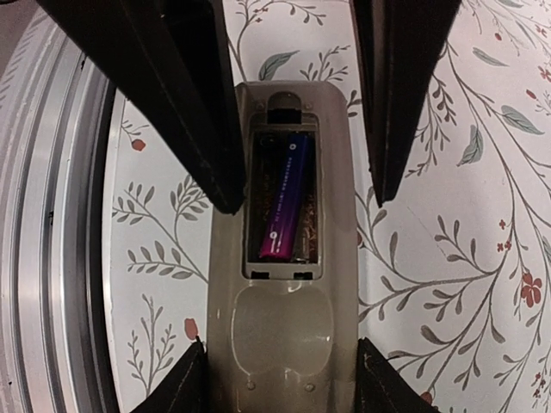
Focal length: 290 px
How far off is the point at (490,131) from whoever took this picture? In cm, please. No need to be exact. 12 centimeters
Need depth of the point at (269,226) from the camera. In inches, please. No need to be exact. 4 inches
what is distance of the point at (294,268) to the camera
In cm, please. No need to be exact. 9 centimeters
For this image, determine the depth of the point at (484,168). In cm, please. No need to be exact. 11 centimeters
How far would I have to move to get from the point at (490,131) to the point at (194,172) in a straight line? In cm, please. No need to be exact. 14 centimeters
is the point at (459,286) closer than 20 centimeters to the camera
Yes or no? yes
